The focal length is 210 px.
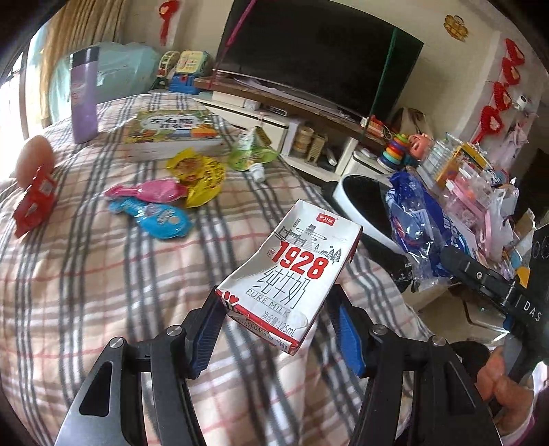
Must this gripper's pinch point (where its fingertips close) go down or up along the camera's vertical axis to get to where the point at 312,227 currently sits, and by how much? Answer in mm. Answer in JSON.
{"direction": "up", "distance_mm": 39}

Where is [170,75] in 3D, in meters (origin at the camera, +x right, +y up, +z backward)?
(-0.795, 1.195, -1.086)

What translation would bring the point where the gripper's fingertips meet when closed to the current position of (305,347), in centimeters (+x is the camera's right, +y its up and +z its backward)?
(2.3, -5.7, -2.6)

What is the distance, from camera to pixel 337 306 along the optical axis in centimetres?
9.4

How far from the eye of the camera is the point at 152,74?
3.418ft

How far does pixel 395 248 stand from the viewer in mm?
246

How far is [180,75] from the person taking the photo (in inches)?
42.16

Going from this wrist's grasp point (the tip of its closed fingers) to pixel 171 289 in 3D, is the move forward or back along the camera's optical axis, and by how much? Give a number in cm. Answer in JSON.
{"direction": "forward", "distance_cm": 2.5}

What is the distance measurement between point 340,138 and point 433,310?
3.808 feet

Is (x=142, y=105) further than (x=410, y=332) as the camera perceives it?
Yes

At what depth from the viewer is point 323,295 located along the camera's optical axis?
0.091m

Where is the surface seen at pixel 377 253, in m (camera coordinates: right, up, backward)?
(0.130, -0.023, -0.254)

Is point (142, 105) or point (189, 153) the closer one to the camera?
point (189, 153)

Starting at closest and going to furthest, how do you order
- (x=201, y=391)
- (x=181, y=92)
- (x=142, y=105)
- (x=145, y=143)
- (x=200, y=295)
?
1. (x=201, y=391)
2. (x=200, y=295)
3. (x=145, y=143)
4. (x=142, y=105)
5. (x=181, y=92)

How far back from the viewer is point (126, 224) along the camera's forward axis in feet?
0.603

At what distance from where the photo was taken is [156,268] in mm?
163

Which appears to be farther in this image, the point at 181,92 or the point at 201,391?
the point at 181,92

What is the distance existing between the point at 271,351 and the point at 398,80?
140.0 cm

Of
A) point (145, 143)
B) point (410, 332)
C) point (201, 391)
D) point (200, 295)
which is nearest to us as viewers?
point (201, 391)

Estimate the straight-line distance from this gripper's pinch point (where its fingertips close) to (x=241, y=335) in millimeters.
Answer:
56

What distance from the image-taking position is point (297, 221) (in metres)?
0.125

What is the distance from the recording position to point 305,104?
1.057m

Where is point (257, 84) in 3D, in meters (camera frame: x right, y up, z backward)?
(-0.129, 0.982, -1.110)

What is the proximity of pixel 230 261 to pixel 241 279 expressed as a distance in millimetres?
100

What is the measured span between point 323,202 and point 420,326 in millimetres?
218

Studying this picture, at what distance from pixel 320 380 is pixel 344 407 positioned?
0.035 metres

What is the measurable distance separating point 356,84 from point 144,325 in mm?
1404
